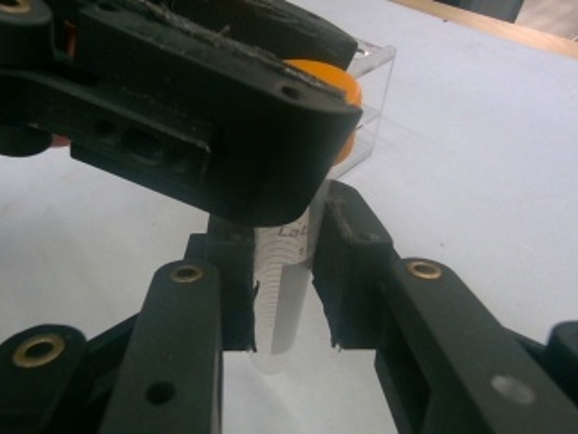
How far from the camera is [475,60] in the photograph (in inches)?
14.79

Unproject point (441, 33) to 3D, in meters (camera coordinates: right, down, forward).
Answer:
(0.156, -0.188, 0.416)

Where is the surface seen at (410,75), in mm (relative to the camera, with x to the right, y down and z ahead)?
(106, -124, 354)

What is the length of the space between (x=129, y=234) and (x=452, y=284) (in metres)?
0.188

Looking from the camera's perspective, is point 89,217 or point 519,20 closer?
point 89,217

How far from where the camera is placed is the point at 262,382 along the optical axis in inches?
6.55

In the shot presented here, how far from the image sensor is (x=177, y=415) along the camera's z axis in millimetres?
45

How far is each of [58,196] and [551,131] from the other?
345 millimetres

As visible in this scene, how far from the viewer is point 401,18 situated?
43.9 cm

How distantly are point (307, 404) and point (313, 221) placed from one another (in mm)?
106

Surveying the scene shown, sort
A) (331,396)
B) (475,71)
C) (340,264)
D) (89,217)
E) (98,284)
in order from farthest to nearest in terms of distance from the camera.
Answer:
1. (475,71)
2. (89,217)
3. (98,284)
4. (331,396)
5. (340,264)

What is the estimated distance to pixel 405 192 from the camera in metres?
0.250

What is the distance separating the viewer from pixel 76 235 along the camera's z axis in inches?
8.44

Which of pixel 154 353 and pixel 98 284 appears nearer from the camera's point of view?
pixel 154 353

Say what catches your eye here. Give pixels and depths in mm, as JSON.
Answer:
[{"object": "tube", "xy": [288, 272], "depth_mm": 96}]

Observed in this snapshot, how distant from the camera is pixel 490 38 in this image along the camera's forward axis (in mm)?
409

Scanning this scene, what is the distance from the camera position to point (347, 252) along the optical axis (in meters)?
0.078

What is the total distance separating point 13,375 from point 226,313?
3.8 centimetres
